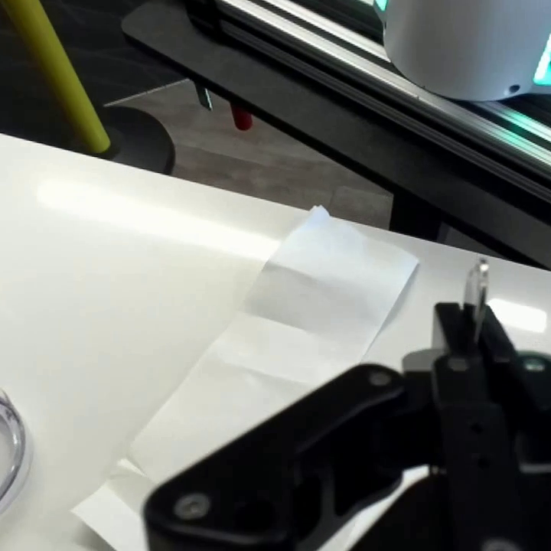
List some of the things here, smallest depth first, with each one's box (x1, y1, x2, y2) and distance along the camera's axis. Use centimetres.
- white paper towel: [74, 207, 418, 551], 34.3 cm
- yellow pole: [1, 0, 110, 155], 114.6 cm
- dark round object: [98, 106, 175, 174], 151.3 cm

